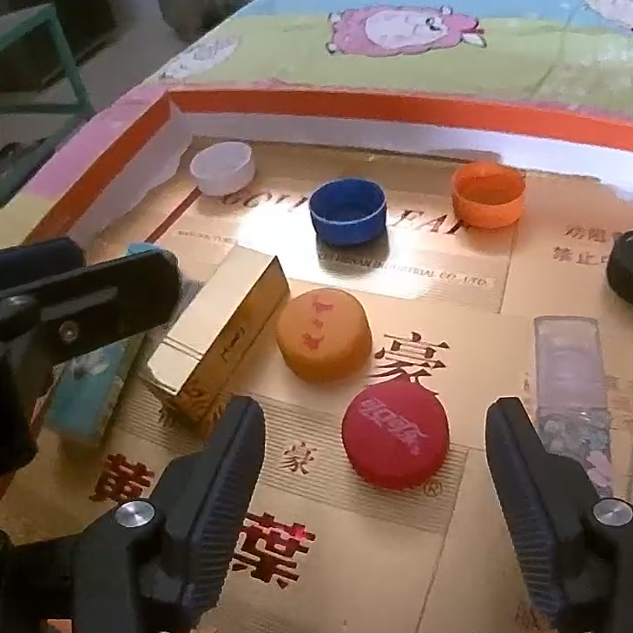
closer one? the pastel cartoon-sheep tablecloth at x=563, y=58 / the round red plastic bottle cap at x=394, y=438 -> round red plastic bottle cap
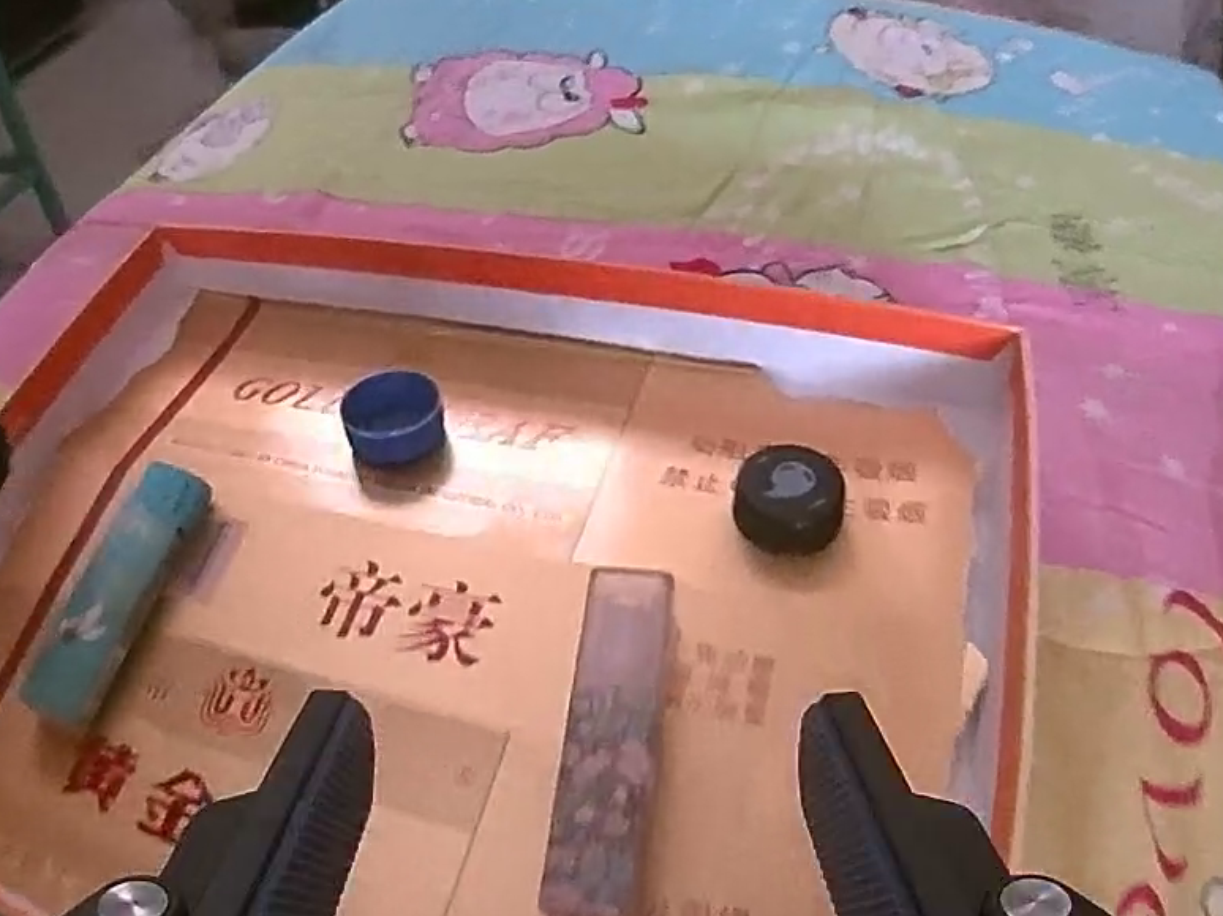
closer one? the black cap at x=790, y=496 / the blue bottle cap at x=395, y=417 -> black cap
